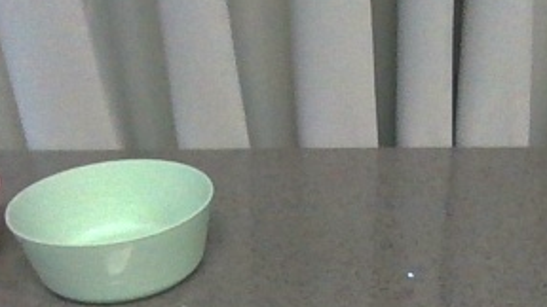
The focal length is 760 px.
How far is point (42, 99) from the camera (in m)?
0.630
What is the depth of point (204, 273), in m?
0.457
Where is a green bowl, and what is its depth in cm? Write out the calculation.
Location: (116, 254)
Edge pixels: (25, 249), (208, 212)
Size in pixels = √((208 − 25)² + (249 − 212)²) = 187 px
True size ≈ 9.9 cm
Distance from the camera = focal length × true size / size in pixels = 760 × 9.9 / 187 = 40.2 cm
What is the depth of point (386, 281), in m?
0.448
